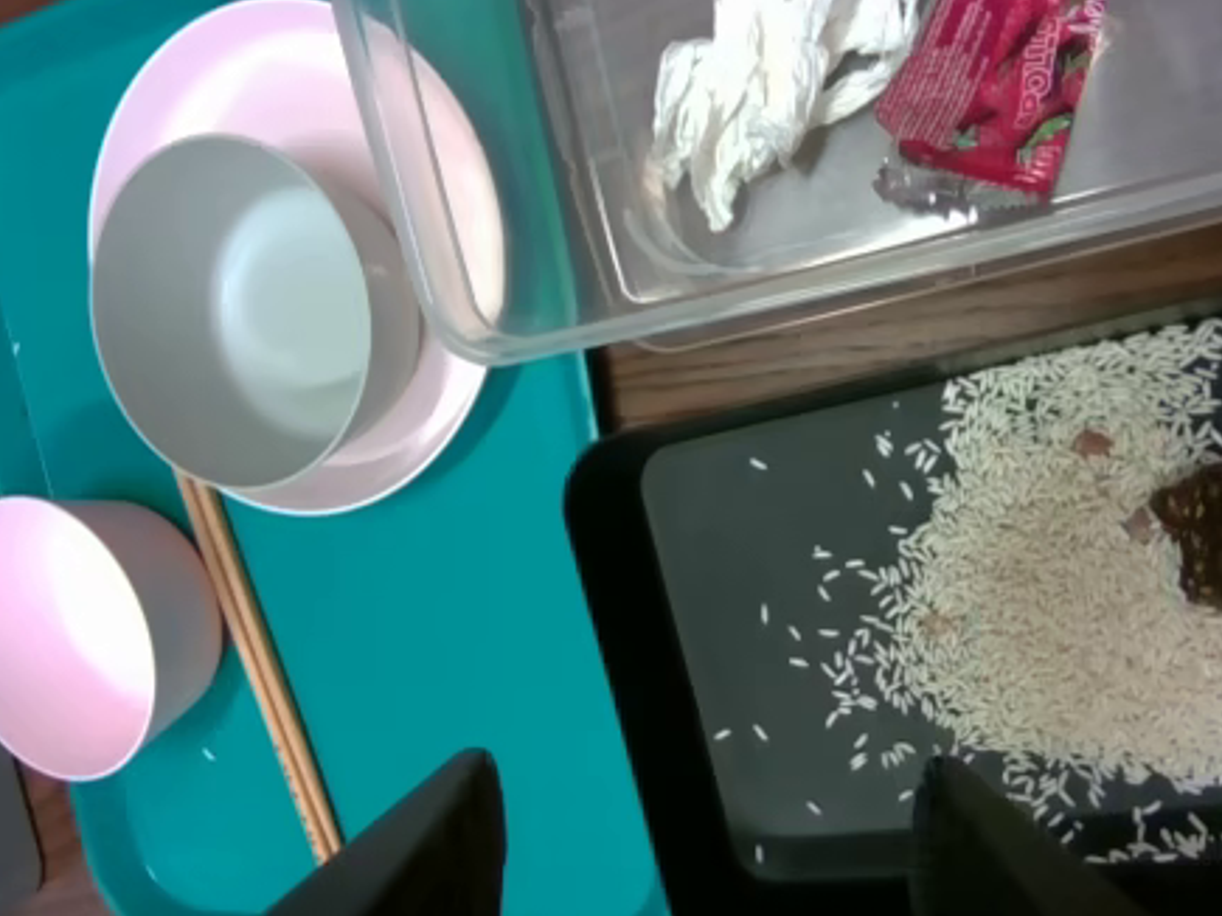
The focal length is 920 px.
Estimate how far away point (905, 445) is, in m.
0.294
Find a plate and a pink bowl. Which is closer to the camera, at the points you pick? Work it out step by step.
Plate: pixel (245, 77), depth: about 33.7 cm
Pink bowl: pixel (82, 636), depth: about 41.2 cm
Depths: 33.7 < 41.2
Closer to the camera: plate
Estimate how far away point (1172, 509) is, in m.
0.266
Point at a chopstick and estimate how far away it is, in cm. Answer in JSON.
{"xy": [220, 552], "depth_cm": 38.6}
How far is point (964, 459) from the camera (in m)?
0.288
